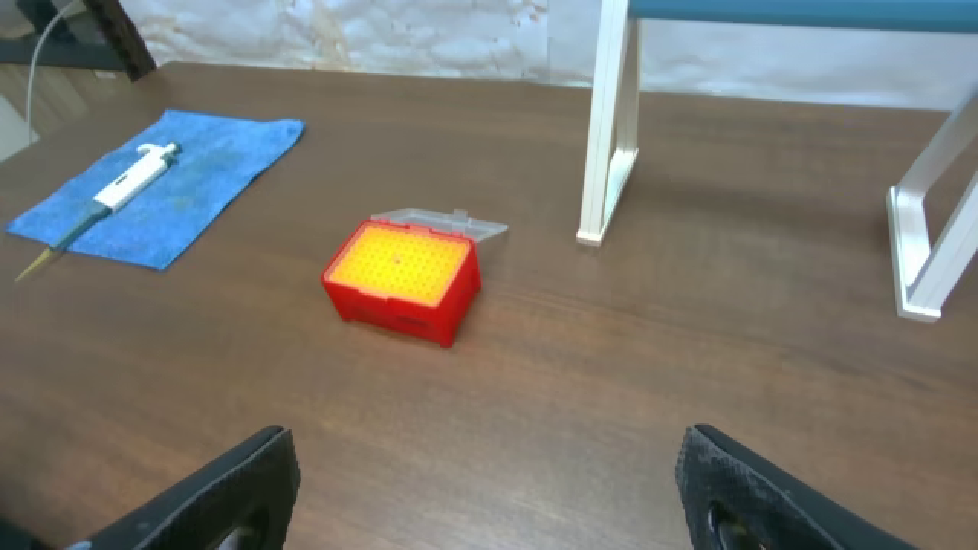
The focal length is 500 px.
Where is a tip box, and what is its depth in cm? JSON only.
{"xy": [401, 281], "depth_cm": 43.8}
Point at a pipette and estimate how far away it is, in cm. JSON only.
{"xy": [132, 174], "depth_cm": 70.0}
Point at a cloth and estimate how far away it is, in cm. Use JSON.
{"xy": [200, 193], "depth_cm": 67.0}
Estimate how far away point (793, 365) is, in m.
0.404
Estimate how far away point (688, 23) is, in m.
0.638
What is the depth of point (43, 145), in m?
0.822
